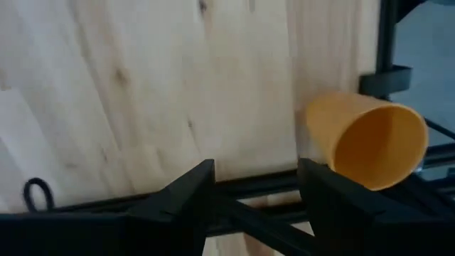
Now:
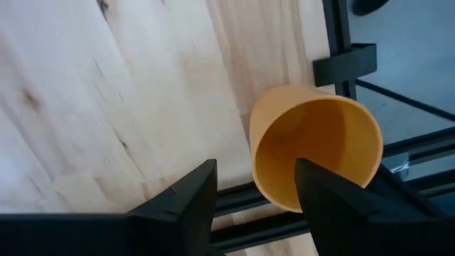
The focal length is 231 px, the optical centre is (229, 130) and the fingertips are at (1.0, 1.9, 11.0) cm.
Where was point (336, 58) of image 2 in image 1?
[379, 76]
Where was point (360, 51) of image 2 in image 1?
[399, 72]
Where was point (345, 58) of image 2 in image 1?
[387, 77]
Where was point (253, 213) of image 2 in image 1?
[284, 197]
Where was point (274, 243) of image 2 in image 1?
[297, 224]
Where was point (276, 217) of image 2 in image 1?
[299, 203]
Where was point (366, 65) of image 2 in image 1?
[401, 85]
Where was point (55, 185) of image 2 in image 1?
[120, 155]
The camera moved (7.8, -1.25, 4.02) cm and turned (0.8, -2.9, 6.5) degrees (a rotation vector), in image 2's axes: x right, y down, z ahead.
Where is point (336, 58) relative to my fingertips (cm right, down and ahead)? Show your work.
Same point in image 1: (379, 76)
Lens distortion: small
With the camera's turn undone = (379, 76) rotated by (-0.8, 2.9, -6.5) degrees = (388, 60)
Parallax in x = 388 - 336 = 52 px
Pixels from centre = 388 - 229 = 159 px
Depth = (focal length × move right - pixels from centre × move ahead) / parallax = (231 × 7.8 - 159 × 4.02) / 52 = (1801.8 - 639.18) / 52 = 1162.62 / 52 = 22.4 cm
Right of the camera = (x - centre x) × depth / focal length = (336 - 229) × 22.4 / 231 = 10.4 cm
Down from the camera = (y - centre y) × depth / focal length = (58 - 130) × 22.4 / 231 = -7.0 cm
From the fingertips = (right, down, depth) - fingertips = (10.4, -7.0, 22.4) - (1.0, 1.9, 11.0) = (9.4, -8.9, 11.4) cm
Between the fingers? no
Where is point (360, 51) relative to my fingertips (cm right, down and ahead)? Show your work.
Same point in image 1: (399, 72)
Lens distortion: small
With the camera's turn undone = (399, 72) rotated by (-0.8, 2.9, -6.5) degrees = (409, 53)
Parallax in x = 409 - 360 = 49 px
Pixels from centre = 409 - 229 = 180 px
Depth = (focal length × move right - pixels from centre × move ahead) / parallax = (231 × 7.8 - 180 × 4.02) / 49 = (1801.8 - 723.6) / 49 = 1078.2 / 49 = 22.0 cm
Right of the camera = (x - centre x) × depth / focal length = (360 - 229) × 22.0 / 231 = 12.5 cm
Down from the camera = (y - centre y) × depth / focal length = (51 - 130) × 22.0 / 231 = -7.5 cm
From the fingertips = (right, down, depth) - fingertips = (12.5, -7.5, 22.0) - (1.0, 1.9, 11.0) = (11.5, -9.4, 11.0) cm
Between the fingers? no
